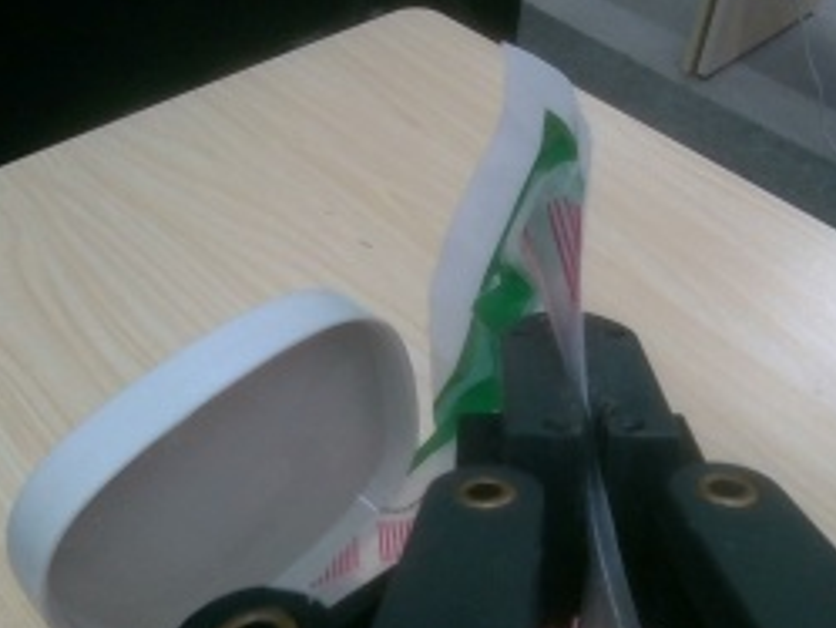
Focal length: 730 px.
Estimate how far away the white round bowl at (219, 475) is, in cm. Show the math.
True size ~ 7.2 cm
Edge pixels: (37, 602), (405, 356)
Size in pixels = sqrt((405 - 37)**2 + (602 - 356)**2) = 443 px
Distance = focal length * true size / size in pixels = 730 * 7.2 / 443 = 11.9 cm
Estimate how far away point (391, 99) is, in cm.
47.5
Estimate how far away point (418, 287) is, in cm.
36.9
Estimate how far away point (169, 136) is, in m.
0.437
